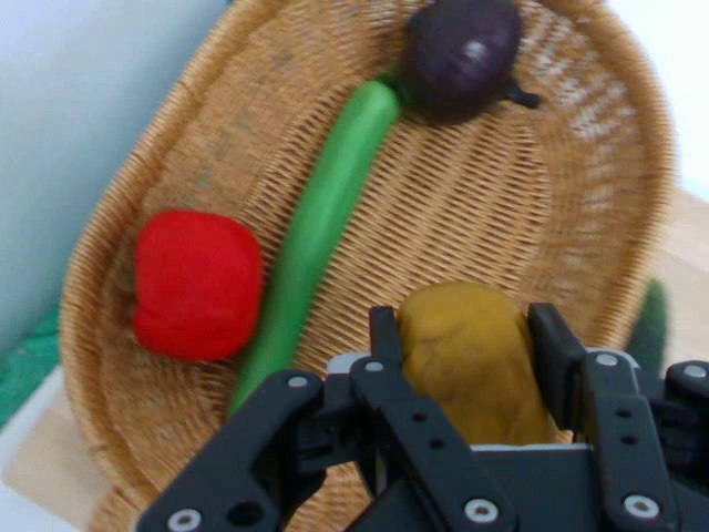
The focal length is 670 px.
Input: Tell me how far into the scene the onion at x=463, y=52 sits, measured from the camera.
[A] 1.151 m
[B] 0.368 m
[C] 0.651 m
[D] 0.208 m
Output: [B]
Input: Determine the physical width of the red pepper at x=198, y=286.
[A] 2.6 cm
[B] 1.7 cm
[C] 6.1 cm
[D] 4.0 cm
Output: [C]
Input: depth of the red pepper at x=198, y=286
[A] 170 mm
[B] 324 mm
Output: [B]
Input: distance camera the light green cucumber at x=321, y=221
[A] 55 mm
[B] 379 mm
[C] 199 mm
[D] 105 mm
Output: [B]
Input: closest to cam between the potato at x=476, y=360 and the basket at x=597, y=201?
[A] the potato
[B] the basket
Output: [A]
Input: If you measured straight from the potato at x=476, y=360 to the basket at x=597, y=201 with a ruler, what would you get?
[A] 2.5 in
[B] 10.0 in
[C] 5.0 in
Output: [B]
